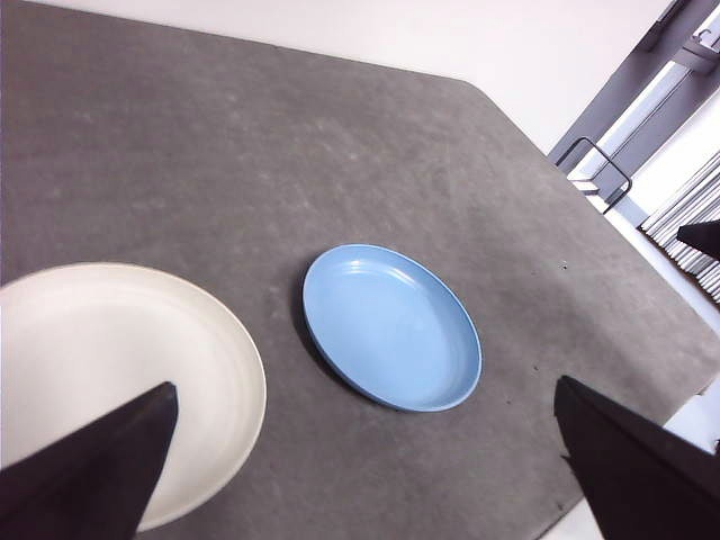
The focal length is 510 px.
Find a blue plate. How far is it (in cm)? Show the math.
Pixel: (390, 326)
Edge pixels: (308, 267), (472, 391)
Span in pixels = √((472 - 308)² + (391 - 267)²) = 206 px
Physical span ≈ 19.8 cm
Distance = focal length · physical span / span in pixels = 510 · 19.8 / 206 = 49.0 cm
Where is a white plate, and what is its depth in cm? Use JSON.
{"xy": [114, 372], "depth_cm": 37.1}
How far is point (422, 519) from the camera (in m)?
0.41
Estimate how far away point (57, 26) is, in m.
0.61
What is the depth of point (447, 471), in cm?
44.7
